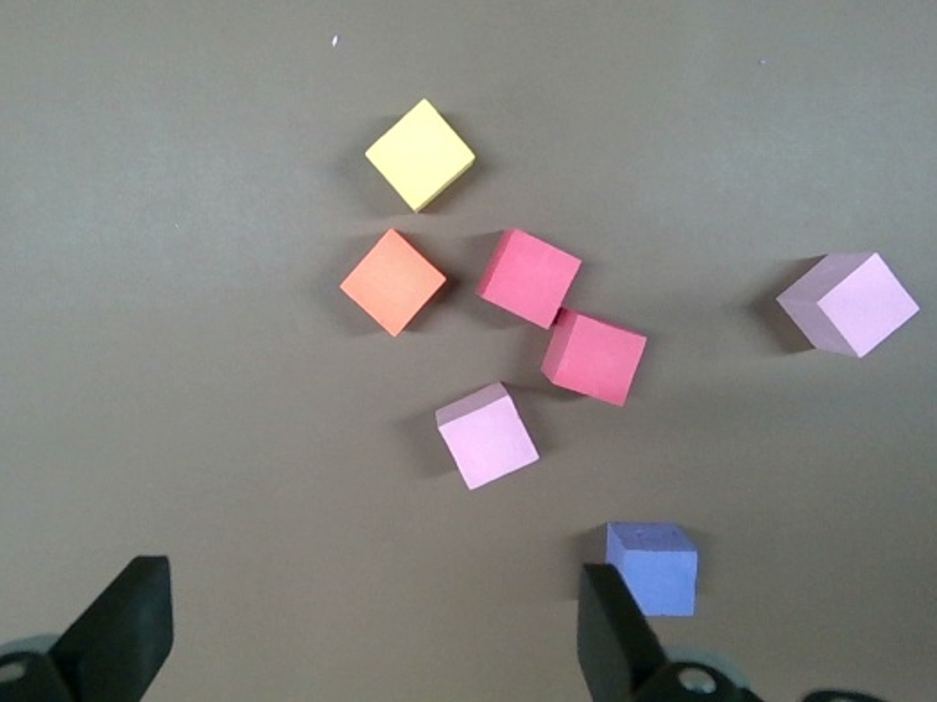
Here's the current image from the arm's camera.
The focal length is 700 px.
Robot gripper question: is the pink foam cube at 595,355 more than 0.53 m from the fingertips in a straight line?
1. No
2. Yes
1
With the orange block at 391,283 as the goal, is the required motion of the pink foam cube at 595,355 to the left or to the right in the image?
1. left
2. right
1
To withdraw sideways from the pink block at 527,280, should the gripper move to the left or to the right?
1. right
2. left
2
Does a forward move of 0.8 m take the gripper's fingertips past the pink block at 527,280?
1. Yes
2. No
1
